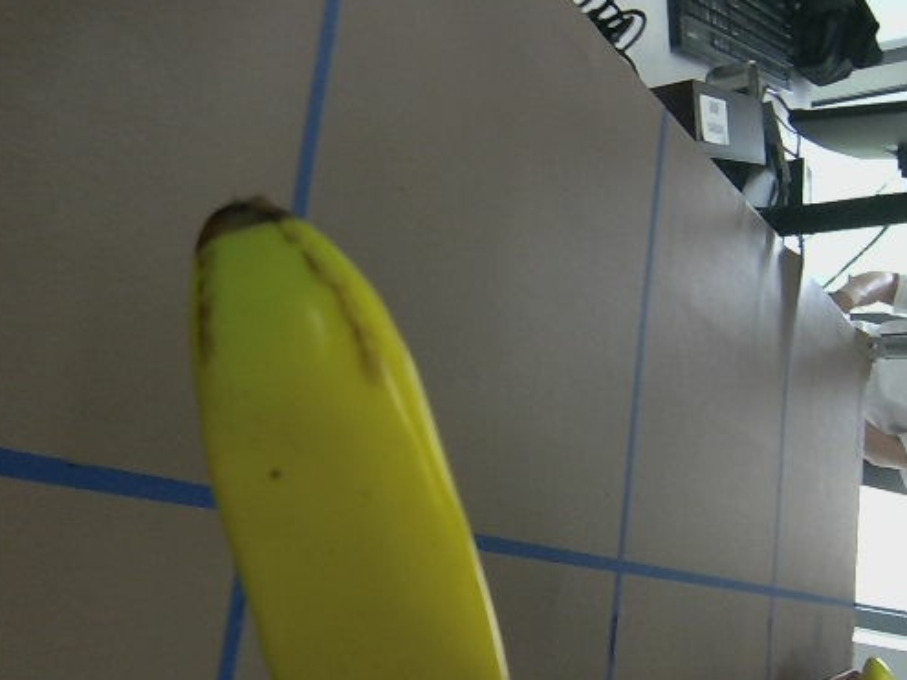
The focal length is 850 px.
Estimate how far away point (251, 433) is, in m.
0.124
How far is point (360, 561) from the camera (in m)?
0.125
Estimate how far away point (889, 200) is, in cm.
109.1
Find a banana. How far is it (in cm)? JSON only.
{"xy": [330, 479], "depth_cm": 12.3}
